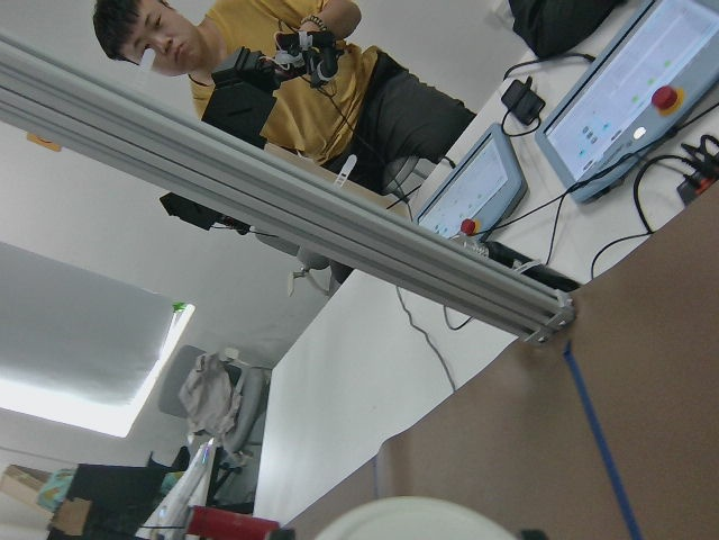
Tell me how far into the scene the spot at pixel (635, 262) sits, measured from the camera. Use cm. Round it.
around 54 centimeters
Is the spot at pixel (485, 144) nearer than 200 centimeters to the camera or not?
yes
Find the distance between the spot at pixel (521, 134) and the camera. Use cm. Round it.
around 91 centimeters
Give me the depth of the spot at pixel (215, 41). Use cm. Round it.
around 146 centimeters
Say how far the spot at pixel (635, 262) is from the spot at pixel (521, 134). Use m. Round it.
around 0.43 meters
